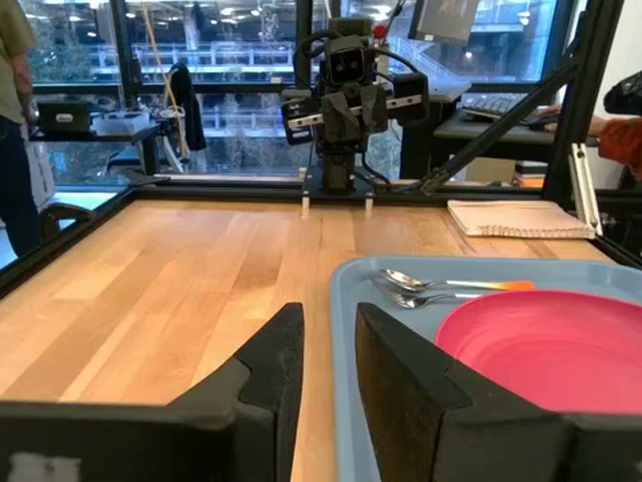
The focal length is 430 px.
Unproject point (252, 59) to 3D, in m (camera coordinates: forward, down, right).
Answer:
(3.077, -1.299, -0.500)

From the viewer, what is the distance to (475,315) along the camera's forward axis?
423mm

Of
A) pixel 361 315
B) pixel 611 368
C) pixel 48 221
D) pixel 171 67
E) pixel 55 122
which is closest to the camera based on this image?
pixel 361 315

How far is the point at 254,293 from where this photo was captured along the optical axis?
1.654ft

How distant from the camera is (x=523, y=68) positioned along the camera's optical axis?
3181 mm

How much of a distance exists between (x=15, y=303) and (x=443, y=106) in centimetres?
112.4

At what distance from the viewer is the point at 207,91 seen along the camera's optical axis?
10.345 feet

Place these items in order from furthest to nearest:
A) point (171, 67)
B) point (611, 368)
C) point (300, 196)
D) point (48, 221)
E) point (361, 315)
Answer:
point (171, 67) > point (300, 196) > point (48, 221) > point (611, 368) > point (361, 315)

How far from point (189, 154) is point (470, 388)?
3124mm

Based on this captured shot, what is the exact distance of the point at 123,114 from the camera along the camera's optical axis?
2.093m

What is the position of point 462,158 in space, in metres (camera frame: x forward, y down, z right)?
(0.834, -0.154, 0.262)

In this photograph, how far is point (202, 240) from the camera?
63.9 cm

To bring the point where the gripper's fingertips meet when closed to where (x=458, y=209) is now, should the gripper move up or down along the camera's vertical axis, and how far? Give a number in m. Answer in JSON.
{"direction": "up", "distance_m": 0.072}

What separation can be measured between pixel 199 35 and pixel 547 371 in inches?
128.12

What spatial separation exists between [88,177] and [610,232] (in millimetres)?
3611

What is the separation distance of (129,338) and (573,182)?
0.708m

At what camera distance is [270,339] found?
0.081 meters

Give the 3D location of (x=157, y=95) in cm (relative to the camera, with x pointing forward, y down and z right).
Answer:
(318.2, -109.6, -124.2)

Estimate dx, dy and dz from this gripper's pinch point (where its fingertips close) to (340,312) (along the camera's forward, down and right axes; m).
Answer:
(0.315, 0.050, 0.016)

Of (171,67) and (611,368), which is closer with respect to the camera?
(611,368)

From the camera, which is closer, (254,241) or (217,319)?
(217,319)

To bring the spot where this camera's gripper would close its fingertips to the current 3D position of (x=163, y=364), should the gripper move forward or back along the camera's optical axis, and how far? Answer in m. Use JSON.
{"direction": "forward", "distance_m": 0.287}

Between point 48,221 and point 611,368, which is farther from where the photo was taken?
point 48,221

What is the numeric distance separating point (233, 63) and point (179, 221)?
271.7 centimetres

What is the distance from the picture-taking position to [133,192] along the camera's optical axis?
0.781 metres

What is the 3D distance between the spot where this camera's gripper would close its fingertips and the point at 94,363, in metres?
0.365

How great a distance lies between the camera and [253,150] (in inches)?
129.26
